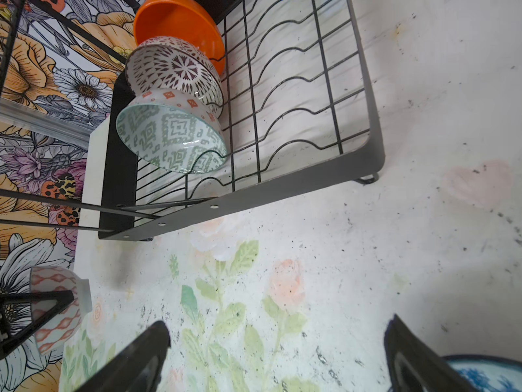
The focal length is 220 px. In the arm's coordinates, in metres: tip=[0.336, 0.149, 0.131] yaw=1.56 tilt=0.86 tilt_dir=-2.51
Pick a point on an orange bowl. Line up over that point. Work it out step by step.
Orange bowl: at (175, 18)
Spot straight below the gripper: (350, 291)
Gap right in the picture ≈ -0.168 m
Gap up in the picture ≈ 0.297 m
Picture right, in the arm's axes = (cos(yaw), sin(yaw)) = (cos(1.56), sin(1.56)) = (0.011, 1.000)
Picture up, in the arm's axes = (-sin(yaw), cos(yaw)) = (-1.000, 0.011)
Move = gap right * picture right + gap up * picture up = -0.168 * (0.011, 1.000) + 0.297 * (-1.000, 0.011) = (-0.299, -0.165) m
Goal = tip + move = (0.336, 0.149) + (-0.299, -0.165) = (0.037, -0.016) m
Distance to move = sqrt((-0.299)^2 + (-0.165)^2) = 0.342 m
Lined up to begin with (within 0.02 m)? 0.342 >= 0.02, so no
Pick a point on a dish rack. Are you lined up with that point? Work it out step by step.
Dish rack: at (299, 119)
Spot straight below the gripper: (350, 291)
Gap right in the picture ≈ -0.041 m
Gap up in the picture ≈ 0.165 m
Picture right, in the arm's axes = (cos(yaw), sin(yaw)) = (cos(1.56), sin(1.56)) = (0.011, 1.000)
Picture up, in the arm's axes = (-sin(yaw), cos(yaw)) = (-1.000, 0.011)
Move = gap right * picture right + gap up * picture up = -0.041 * (0.011, 1.000) + 0.165 * (-1.000, 0.011) = (-0.165, -0.039) m
Goal = tip + move = (0.336, 0.149) + (-0.165, -0.039) = (0.171, 0.110) m
Distance to move = sqrt((-0.165)^2 + (-0.039)^2) = 0.170 m
Lined up (within 0.02 m)? 0.170 >= 0.02, so no
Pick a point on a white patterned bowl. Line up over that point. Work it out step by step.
White patterned bowl: at (169, 128)
Spot straight below the gripper: (350, 291)
Gap right in the picture ≈ -0.205 m
Gap up in the picture ≈ 0.182 m
Picture right, in the arm's axes = (cos(yaw), sin(yaw)) = (cos(1.56), sin(1.56)) = (0.011, 1.000)
Picture up, in the arm's axes = (-sin(yaw), cos(yaw)) = (-1.000, 0.011)
Move = gap right * picture right + gap up * picture up = -0.205 * (0.011, 1.000) + 0.182 * (-1.000, 0.011) = (-0.184, -0.203) m
Goal = tip + move = (0.336, 0.149) + (-0.184, -0.203) = (0.152, -0.054) m
Distance to move = sqrt((-0.184)^2 + (-0.203)^2) = 0.274 m
Lined up to begin with (within 0.02 m)? 0.274 >= 0.02, so no
